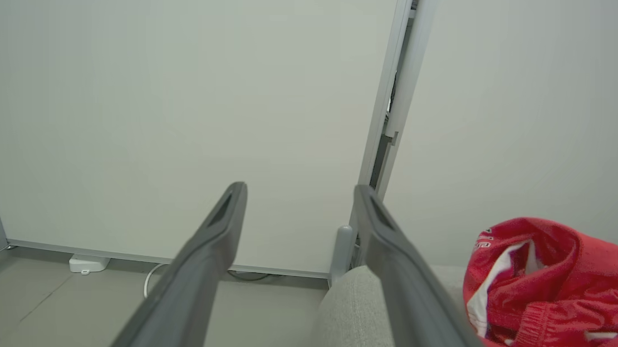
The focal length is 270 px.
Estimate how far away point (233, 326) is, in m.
0.675
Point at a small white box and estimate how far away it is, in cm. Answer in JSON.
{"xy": [86, 263], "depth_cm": 76.1}
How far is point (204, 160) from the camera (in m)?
0.648
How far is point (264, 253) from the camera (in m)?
0.751
